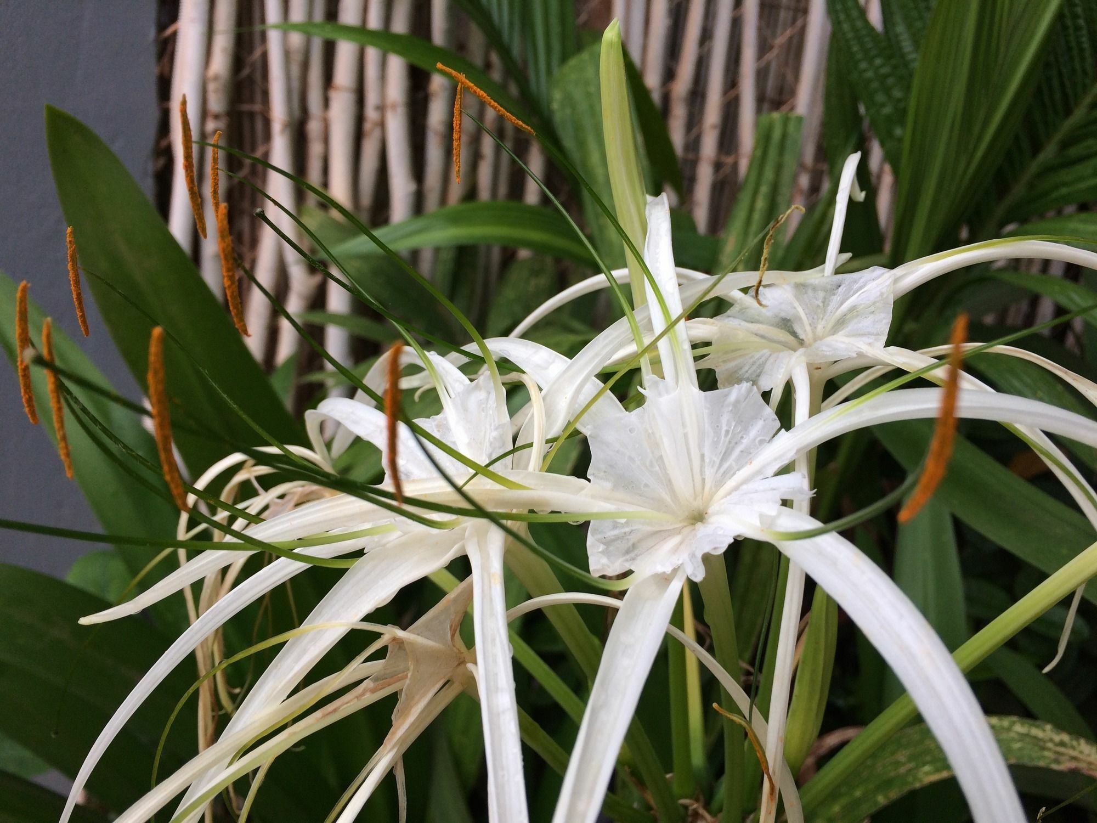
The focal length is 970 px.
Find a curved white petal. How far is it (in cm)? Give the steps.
Location: (841, 207)
Opposite edges: (827, 274), (857, 151)
Size in pixels = sqrt((857 - 827)**2 + (274 - 151)**2) = 127 px
Physical size ~ 2.8 cm
Distance from the camera = focal length * physical size / size in pixels = 970 * 2.8 / 127 = 21.4 cm
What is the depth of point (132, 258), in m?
0.291
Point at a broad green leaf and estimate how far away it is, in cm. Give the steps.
Location: (161, 294)
Opposite edges: (46, 110), (250, 442)
Size in pixels = sqrt((250 - 46)**2 + (442 - 110)**2) = 390 px
Physical size ~ 11.8 cm
Distance from the camera = focal length * physical size / size in pixels = 970 * 11.8 / 390 = 29.3 cm
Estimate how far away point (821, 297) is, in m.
0.209
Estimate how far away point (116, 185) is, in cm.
28.8
